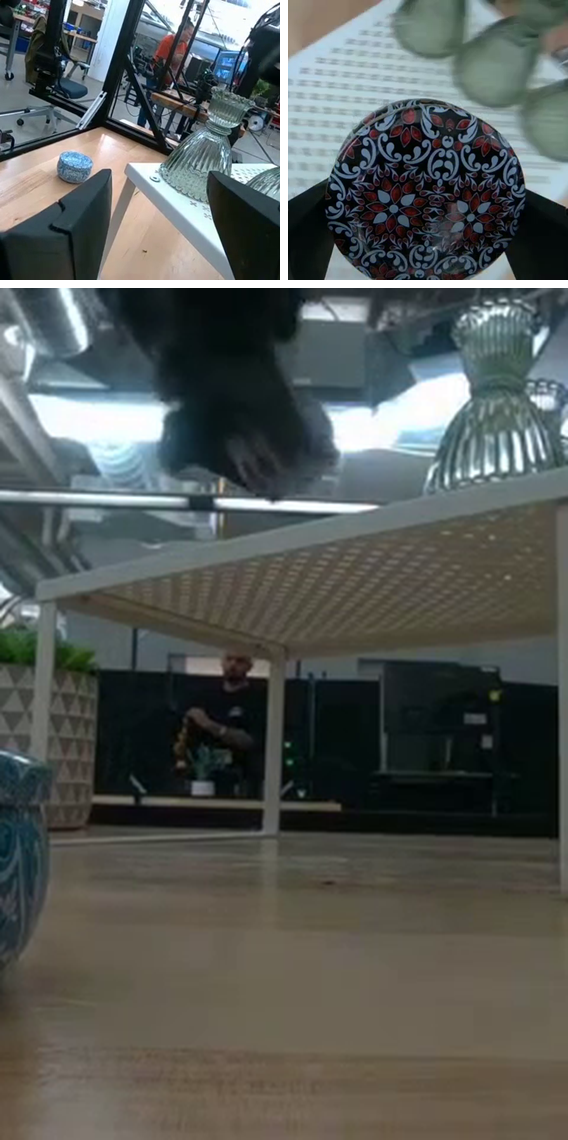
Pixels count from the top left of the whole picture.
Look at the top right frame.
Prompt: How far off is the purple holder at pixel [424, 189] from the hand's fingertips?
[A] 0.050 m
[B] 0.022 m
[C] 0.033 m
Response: [C] 0.033 m

